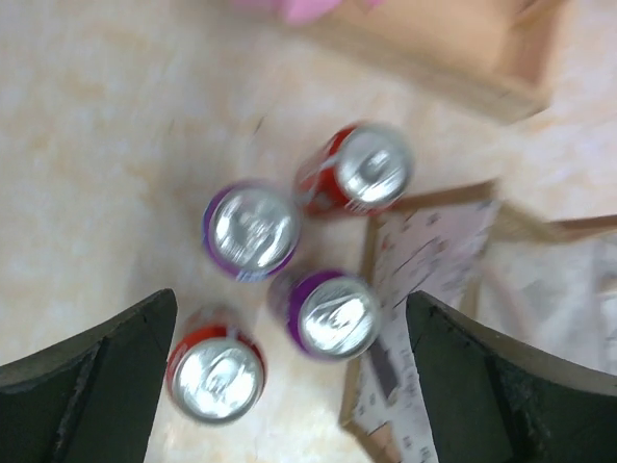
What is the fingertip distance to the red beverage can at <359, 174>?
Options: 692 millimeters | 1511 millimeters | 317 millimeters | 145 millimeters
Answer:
145 millimeters
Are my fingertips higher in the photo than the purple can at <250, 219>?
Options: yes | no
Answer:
no
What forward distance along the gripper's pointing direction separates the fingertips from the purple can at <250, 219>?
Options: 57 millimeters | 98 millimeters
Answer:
98 millimeters
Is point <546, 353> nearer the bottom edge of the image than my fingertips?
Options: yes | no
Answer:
yes
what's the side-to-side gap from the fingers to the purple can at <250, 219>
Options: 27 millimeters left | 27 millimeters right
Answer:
27 millimeters left
